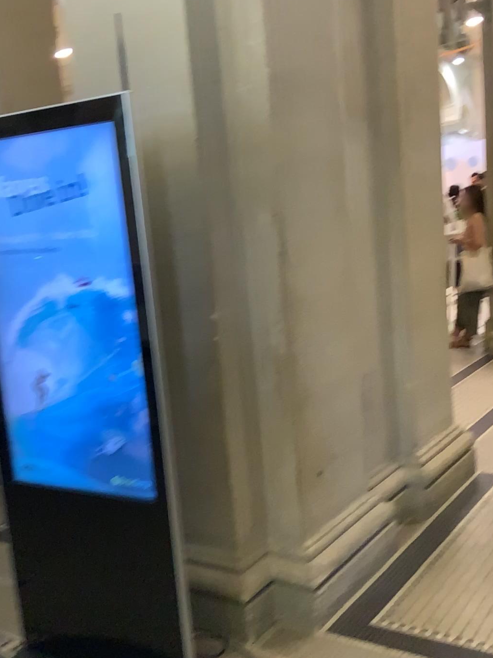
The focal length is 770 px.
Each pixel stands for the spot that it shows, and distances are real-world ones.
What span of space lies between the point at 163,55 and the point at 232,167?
418mm

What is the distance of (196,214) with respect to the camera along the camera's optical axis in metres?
2.61

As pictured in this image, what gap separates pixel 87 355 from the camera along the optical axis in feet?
7.70

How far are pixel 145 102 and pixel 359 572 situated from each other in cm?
193

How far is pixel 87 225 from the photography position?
7.40ft

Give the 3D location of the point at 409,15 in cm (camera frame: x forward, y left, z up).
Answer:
(353, -74, 142)

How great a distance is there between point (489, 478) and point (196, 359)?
2.07 meters

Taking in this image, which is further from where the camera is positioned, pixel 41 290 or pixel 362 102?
pixel 362 102

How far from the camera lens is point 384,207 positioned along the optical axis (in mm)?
3503

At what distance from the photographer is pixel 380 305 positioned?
3.54 meters

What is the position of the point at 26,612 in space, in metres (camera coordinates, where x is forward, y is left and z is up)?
(2.70, 0.77, -0.99)

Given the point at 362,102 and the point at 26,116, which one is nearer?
the point at 26,116

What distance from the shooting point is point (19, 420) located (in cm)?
258

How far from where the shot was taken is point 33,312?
243 centimetres

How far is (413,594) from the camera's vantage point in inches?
114

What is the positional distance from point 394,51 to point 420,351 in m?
1.42

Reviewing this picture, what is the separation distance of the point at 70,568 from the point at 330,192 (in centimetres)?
165

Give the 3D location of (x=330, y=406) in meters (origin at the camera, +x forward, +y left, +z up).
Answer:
(2.96, -0.32, -0.30)

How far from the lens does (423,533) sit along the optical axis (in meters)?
3.39

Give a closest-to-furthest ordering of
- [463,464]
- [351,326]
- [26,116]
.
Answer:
[26,116], [351,326], [463,464]

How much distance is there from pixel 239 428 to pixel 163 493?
0.51 metres

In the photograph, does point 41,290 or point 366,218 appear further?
point 366,218

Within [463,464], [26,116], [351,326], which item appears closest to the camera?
[26,116]
